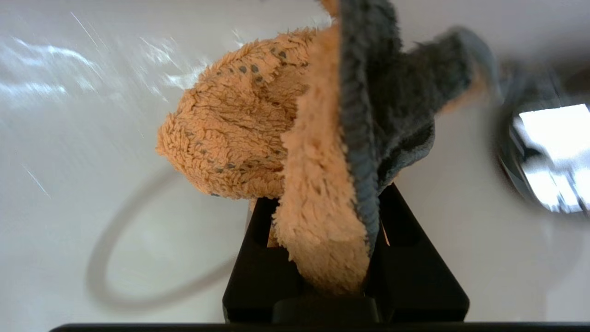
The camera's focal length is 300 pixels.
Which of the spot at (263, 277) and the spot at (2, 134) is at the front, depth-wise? spot at (263, 277)
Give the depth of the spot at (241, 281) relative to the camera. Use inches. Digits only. 3.0
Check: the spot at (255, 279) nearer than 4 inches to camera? Yes.
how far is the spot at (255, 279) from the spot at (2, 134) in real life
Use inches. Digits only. 7.7
